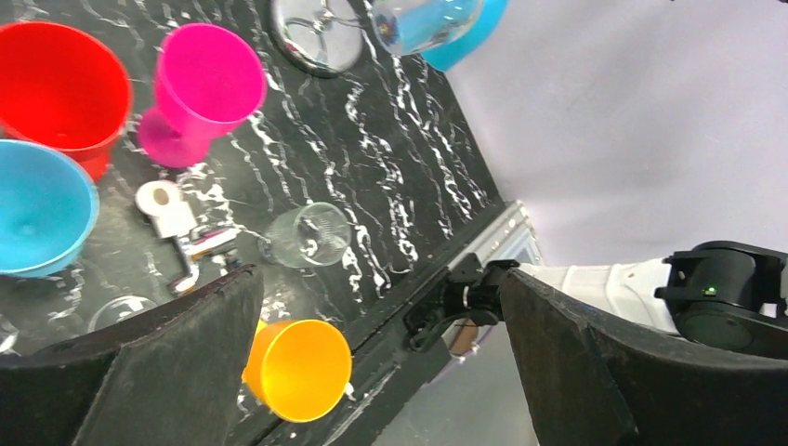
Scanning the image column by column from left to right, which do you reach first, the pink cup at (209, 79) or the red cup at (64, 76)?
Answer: the red cup
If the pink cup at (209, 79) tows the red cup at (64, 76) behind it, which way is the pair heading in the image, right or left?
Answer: right
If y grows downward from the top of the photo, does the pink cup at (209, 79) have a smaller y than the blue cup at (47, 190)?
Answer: yes
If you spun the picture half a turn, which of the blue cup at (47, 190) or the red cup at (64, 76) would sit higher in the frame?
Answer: the blue cup
